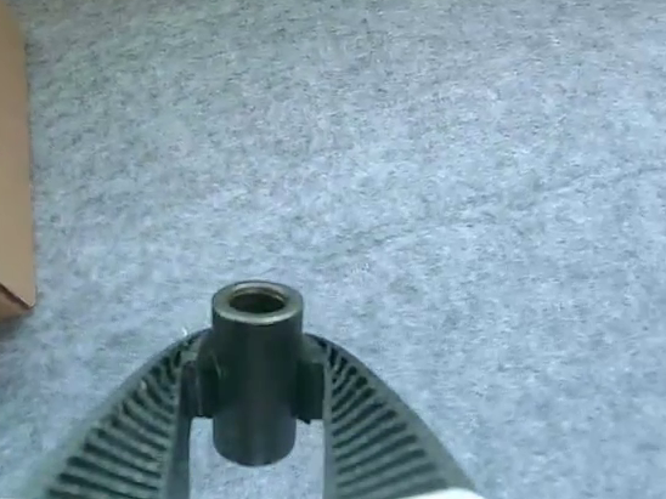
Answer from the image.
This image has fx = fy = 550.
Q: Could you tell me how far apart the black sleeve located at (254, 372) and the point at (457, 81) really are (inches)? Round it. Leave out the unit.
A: 8
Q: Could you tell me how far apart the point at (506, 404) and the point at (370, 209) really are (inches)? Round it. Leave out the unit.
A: 3
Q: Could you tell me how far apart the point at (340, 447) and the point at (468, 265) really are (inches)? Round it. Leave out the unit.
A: 5
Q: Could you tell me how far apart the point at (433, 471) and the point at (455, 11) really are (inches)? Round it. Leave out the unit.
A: 10
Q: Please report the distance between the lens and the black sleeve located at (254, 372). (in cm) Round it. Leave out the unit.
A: 11
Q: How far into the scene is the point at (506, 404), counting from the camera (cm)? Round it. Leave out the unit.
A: 19
